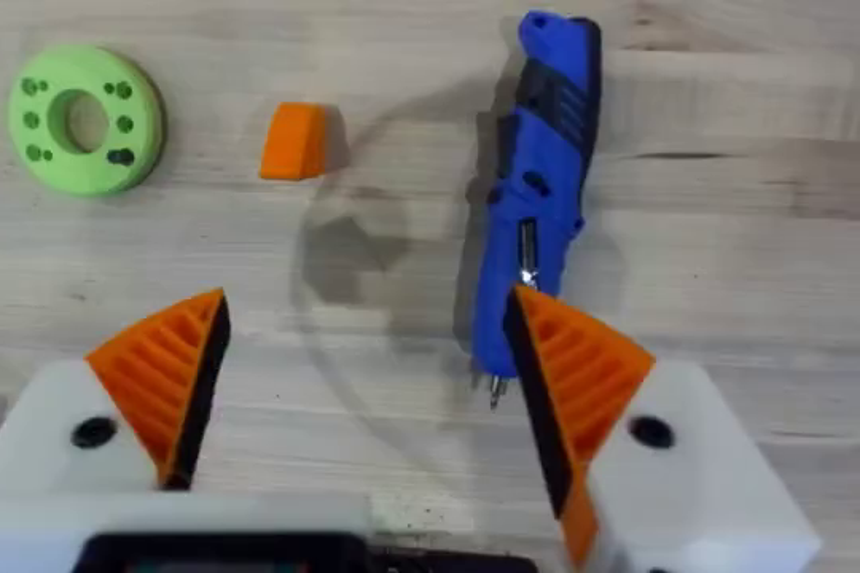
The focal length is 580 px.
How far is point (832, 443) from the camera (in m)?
0.372
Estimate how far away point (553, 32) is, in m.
0.304
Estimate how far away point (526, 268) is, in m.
0.320
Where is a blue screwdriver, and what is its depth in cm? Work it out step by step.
Location: (550, 126)
Edges: (489, 205), (582, 220)
Size in pixels = sqrt((582 - 489)^2 + (220 - 205)^2) = 94 px
True size: about 5.2 cm
Distance = focal length * true size / size in pixels = 580 * 5.2 / 94 = 32.1 cm
